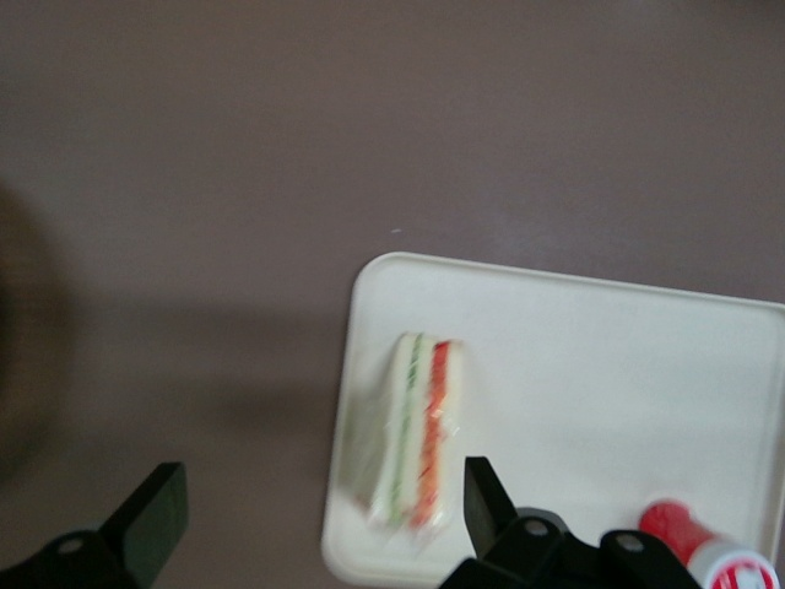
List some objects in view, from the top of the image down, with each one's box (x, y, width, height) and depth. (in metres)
- round brown object: [0, 185, 71, 297], 0.370 m
- white tray: [323, 253, 462, 334], 0.393 m
- wrapped sandwich: [356, 334, 106, 199], 0.308 m
- red bottle: [639, 501, 141, 88], 0.320 m

